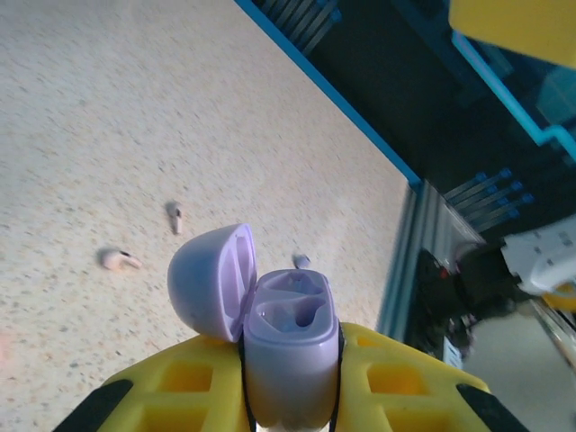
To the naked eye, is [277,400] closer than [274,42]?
Yes

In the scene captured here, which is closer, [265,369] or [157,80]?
[265,369]

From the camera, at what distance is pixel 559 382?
2.269ft

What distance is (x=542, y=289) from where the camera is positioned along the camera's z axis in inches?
15.87

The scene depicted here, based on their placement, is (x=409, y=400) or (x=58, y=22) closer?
(x=409, y=400)

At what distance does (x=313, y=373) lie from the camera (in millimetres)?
71

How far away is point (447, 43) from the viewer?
595 mm

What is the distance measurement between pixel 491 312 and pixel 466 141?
369mm

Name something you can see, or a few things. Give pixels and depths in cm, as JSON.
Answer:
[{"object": "lilac charging case", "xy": [290, 335], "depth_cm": 7.2}]

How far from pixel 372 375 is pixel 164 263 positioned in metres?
0.28

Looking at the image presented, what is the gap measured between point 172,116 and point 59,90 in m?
0.11

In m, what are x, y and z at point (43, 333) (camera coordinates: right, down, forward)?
(-0.171, 0.083, 0.242)

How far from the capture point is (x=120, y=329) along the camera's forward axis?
0.27 meters

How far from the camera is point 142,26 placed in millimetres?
445

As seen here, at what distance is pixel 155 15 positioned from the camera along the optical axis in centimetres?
47.1

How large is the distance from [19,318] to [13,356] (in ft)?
0.08

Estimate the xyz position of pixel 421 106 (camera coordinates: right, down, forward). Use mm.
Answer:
(257, -209, 670)

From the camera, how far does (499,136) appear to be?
2.128 ft
